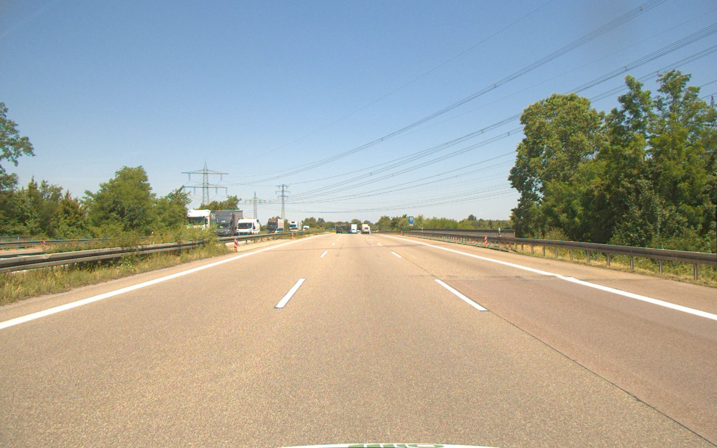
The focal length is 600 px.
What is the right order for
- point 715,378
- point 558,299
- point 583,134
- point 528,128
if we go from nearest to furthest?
point 715,378, point 558,299, point 583,134, point 528,128

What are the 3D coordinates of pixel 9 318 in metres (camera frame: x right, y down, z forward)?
(-5.82, 1.53, 9.89)

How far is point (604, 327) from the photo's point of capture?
30.5ft

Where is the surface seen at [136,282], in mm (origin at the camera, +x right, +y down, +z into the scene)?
(-6093, 1582, 16111)

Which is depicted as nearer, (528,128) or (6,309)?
(6,309)

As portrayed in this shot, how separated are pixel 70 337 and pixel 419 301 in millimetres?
6518

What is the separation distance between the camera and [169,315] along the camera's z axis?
1024cm

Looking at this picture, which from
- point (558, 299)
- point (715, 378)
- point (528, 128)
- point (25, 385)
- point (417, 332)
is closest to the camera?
point (25, 385)

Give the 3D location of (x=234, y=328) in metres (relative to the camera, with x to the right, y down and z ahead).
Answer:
(-1.92, 1.53, 8.92)

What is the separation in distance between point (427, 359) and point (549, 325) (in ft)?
10.8

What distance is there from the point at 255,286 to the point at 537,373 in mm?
9984

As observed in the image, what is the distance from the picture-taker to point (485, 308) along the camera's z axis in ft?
37.1

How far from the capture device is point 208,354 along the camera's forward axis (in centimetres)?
709

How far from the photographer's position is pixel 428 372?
6.30m

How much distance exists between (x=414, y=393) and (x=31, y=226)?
59798 millimetres

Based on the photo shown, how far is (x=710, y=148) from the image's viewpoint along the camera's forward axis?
111 ft

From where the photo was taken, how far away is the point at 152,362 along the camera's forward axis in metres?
6.64

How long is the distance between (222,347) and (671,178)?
27607mm

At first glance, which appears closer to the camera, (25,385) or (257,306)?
(25,385)

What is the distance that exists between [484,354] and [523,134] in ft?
181

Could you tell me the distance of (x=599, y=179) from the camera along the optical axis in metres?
37.8

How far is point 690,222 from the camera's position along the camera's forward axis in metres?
29.7

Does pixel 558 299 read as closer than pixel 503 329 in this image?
No
